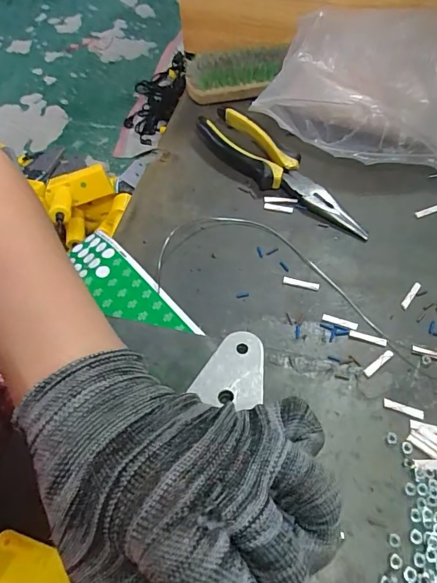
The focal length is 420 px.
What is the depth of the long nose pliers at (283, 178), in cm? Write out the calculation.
Edge pixels: (201, 116), (367, 240)
Physical size parallel to the image plane ≈ 19.2 cm
Size in pixels = sqrt((367 - 201)^2 + (240 - 116)^2) = 207 px
Depth = focal length * physical size / size in pixels = 420 * 19.2 / 207 = 39.0 cm
